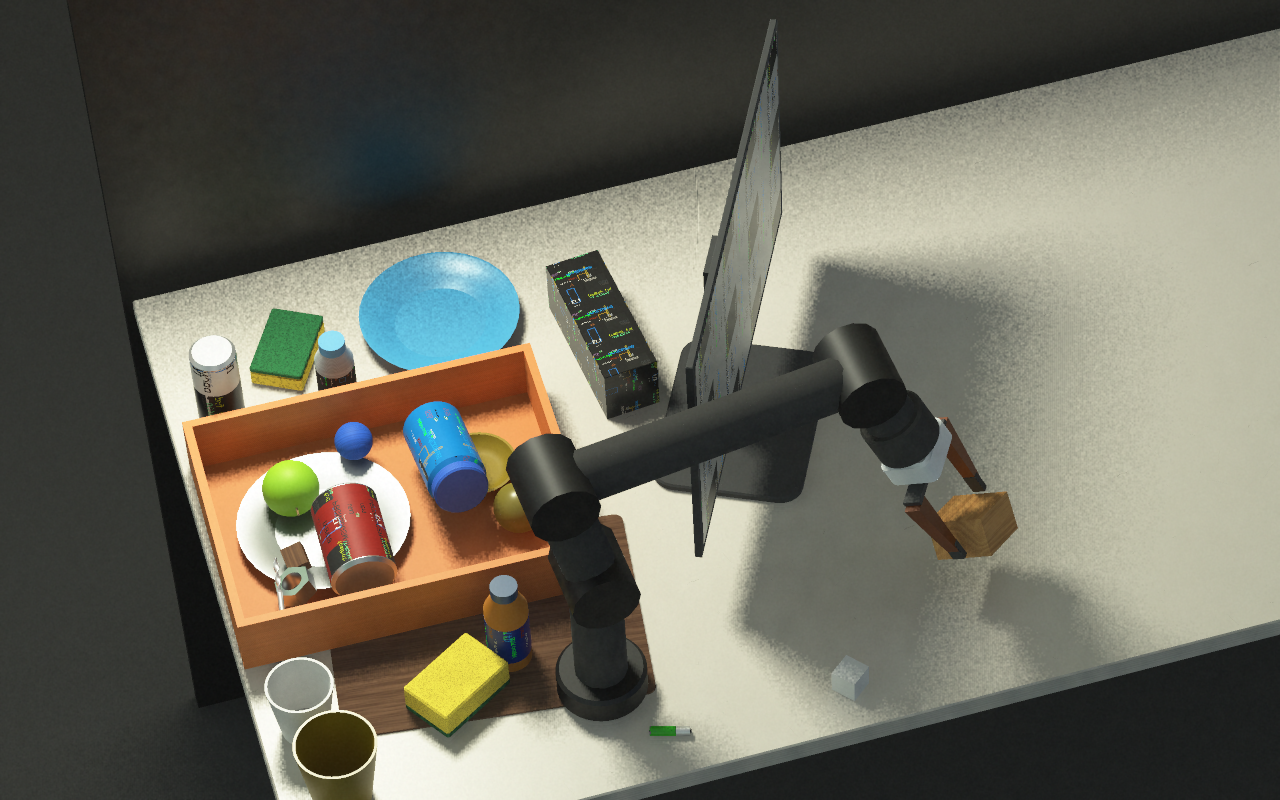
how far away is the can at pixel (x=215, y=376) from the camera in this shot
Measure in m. 5.33 meters.
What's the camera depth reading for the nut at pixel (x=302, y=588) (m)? 5.22 meters.
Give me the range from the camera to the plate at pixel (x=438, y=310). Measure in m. 5.53 meters.
